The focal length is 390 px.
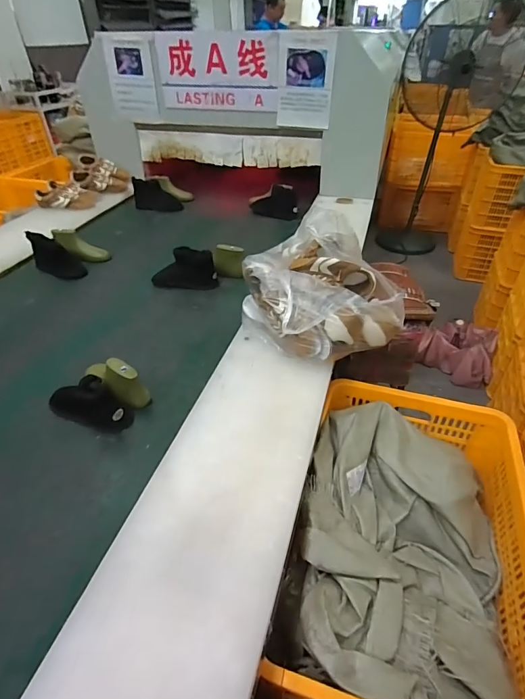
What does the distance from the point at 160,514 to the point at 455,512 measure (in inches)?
22.60

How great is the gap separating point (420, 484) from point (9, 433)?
0.848 m

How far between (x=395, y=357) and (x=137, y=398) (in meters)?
0.938

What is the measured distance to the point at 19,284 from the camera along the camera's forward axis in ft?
4.264

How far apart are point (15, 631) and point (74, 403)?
0.402 metres

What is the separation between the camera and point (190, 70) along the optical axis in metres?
1.617

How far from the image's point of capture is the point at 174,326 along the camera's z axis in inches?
42.74

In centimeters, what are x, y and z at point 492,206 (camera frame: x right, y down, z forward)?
(146.3, -90.3, 240.4)

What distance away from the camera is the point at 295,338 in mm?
827

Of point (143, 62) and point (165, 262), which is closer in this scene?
point (165, 262)

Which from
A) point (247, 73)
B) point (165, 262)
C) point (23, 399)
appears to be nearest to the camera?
point (23, 399)

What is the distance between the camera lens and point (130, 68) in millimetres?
1683

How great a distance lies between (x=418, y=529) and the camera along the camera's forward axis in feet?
2.588

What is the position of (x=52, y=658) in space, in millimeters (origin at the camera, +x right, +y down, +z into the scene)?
(-247, 365, 466)

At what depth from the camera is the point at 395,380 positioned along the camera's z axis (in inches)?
58.15

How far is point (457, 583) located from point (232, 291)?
0.912 metres

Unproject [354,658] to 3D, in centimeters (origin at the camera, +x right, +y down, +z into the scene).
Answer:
(13.1, 43.9, 53.8)

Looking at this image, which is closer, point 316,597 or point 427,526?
point 316,597

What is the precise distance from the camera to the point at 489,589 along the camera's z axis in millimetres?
692

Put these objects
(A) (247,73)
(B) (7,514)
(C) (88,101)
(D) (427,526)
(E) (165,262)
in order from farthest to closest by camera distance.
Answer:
(C) (88,101) > (A) (247,73) > (E) (165,262) > (D) (427,526) > (B) (7,514)

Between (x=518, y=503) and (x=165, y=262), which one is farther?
(x=165, y=262)

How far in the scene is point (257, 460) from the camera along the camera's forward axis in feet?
2.174

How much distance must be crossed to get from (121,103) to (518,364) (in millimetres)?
2023
